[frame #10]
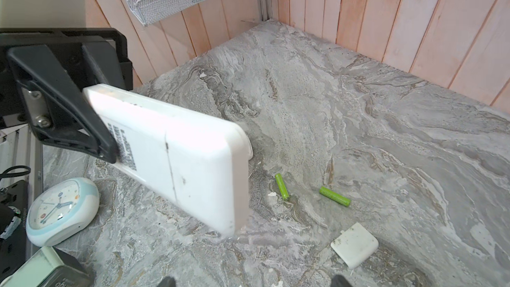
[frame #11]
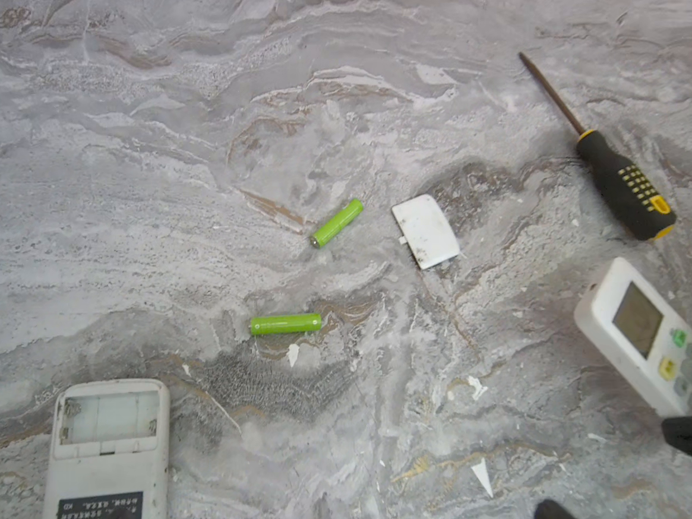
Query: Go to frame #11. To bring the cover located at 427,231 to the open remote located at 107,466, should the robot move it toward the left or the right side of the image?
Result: left
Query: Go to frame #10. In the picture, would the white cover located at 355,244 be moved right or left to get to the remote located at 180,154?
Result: left
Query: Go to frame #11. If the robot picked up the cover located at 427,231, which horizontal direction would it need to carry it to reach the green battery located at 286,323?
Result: left
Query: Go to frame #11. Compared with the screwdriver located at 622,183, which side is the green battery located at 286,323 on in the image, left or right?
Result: left
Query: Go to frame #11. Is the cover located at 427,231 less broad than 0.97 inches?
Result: No
